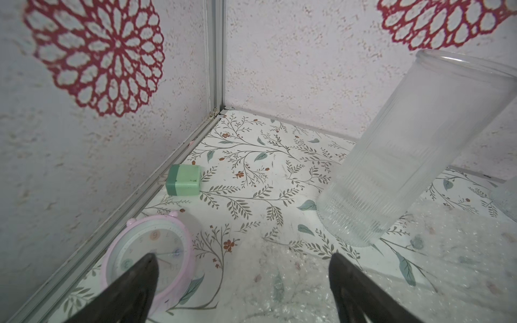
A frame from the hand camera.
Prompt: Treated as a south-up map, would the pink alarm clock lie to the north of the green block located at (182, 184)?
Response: yes

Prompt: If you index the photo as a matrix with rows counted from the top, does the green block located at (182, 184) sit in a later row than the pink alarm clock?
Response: no

